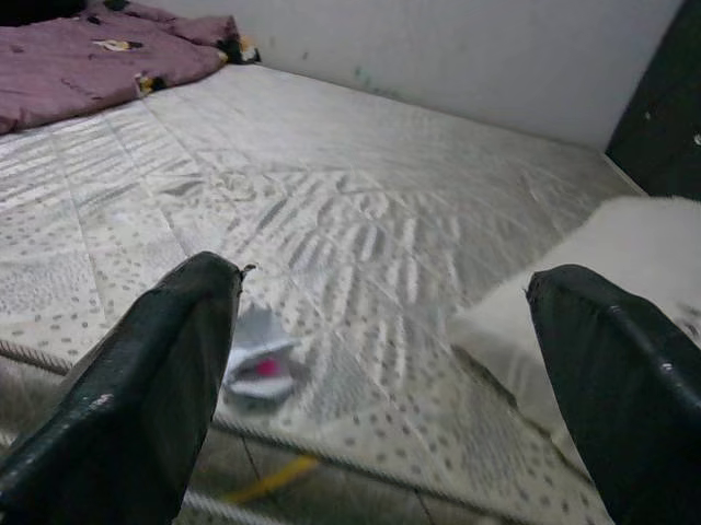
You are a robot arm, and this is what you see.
Q: Can you tell how far pixel 632,179 is from the camera? Round it. Reply in plain English.
A: Looks like 115 cm.
Q: Please tell me the depth of pixel 24,257 as seen from the camera. Round it. Reply in plain English.
A: The depth is 47 cm.
Q: Which of these is closer to the viewer: pixel 502,241 or pixel 83,60? Reply in plain English.
A: It's pixel 502,241.
Q: How far apart are pixel 478,222 and pixel 632,179 in real space, point to point? Round it. Reply in plain English.
A: approx 66 cm
